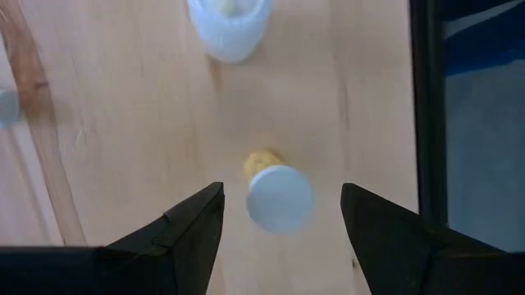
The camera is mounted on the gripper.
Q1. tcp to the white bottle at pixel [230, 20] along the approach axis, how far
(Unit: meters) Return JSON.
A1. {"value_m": 0.007}

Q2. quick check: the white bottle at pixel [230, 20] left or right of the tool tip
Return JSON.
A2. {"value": "left"}

